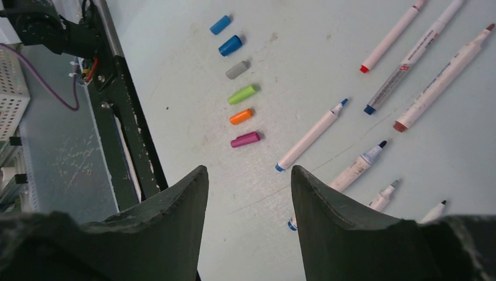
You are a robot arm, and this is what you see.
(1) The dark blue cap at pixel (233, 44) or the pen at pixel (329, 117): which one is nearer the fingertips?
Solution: pen
